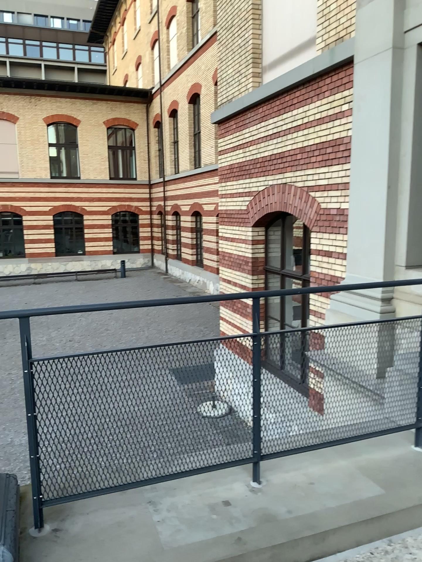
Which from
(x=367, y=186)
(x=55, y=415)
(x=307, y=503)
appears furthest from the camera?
(x=367, y=186)

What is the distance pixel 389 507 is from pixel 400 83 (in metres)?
3.54

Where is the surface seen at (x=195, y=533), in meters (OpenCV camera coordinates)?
(-0.06, 1.15, 2.06)

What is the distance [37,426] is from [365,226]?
3.61 m

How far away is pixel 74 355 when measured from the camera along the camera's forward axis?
204cm

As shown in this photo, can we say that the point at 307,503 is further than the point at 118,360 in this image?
Yes

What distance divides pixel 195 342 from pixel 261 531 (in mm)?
884

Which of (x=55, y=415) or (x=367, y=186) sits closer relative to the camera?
(x=55, y=415)

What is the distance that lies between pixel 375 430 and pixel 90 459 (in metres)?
1.64

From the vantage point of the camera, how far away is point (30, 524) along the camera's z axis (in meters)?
2.08

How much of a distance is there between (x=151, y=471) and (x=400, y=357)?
1510 millimetres

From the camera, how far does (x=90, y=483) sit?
2150 mm

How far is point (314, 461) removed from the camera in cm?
262

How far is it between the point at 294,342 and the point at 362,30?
11.6 ft

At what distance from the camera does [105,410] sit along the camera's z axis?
213 centimetres

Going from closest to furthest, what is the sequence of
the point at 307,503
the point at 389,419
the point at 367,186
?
the point at 307,503 < the point at 389,419 < the point at 367,186

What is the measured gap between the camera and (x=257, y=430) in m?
2.39

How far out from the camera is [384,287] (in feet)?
14.3

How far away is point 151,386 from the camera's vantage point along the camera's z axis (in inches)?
86.1

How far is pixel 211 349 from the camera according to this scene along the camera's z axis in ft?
7.44

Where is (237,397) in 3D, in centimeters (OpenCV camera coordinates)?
(14, 62, 235)

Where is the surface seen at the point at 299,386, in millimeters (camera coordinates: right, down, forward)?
(472, 594, 2473)
